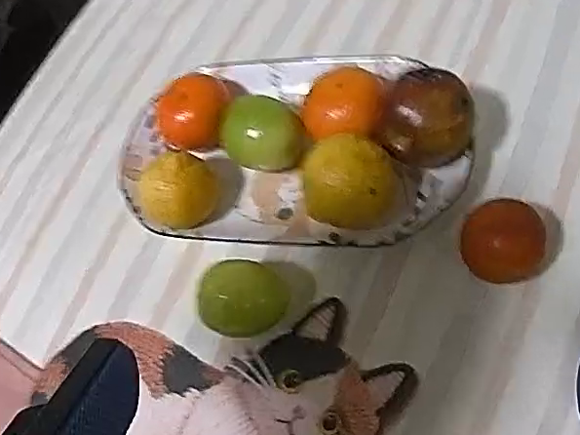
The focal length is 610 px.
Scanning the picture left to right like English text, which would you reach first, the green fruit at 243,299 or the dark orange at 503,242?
The green fruit
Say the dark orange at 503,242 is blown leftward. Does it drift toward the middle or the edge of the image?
The middle
